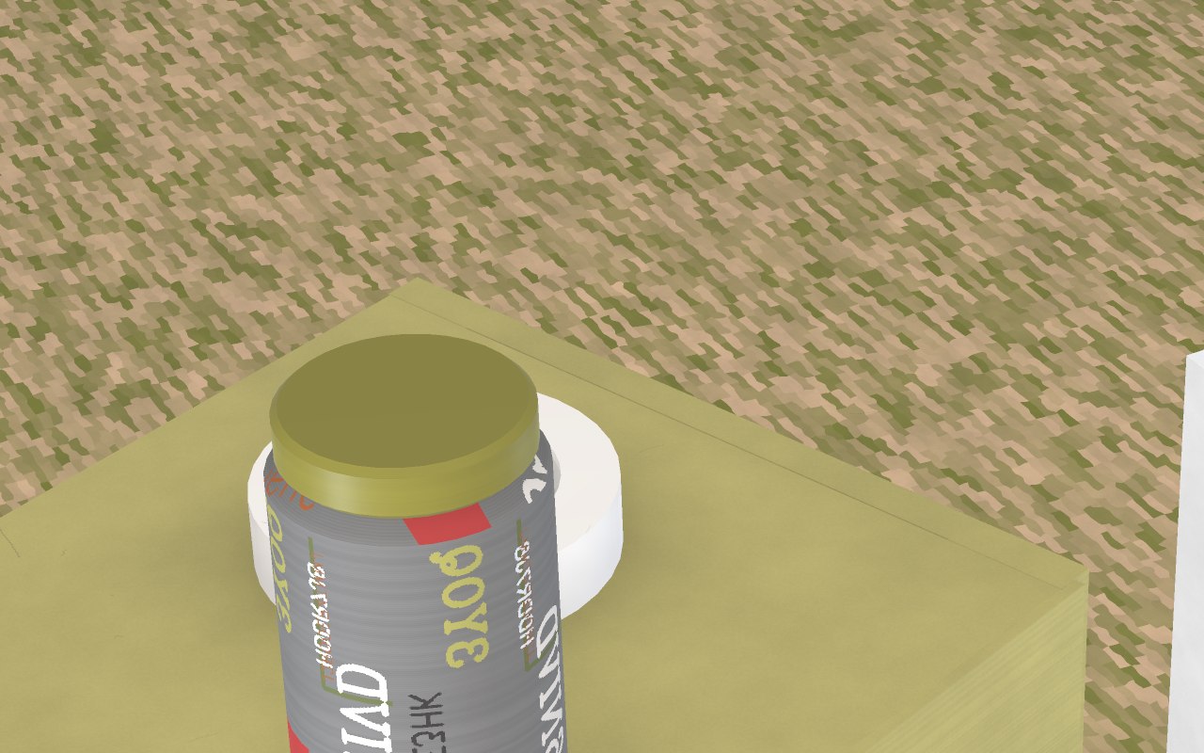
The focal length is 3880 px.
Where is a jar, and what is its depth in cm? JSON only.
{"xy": [415, 552], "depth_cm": 96.3}
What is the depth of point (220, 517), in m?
1.189
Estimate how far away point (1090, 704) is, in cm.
349.8
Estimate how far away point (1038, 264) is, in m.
4.171
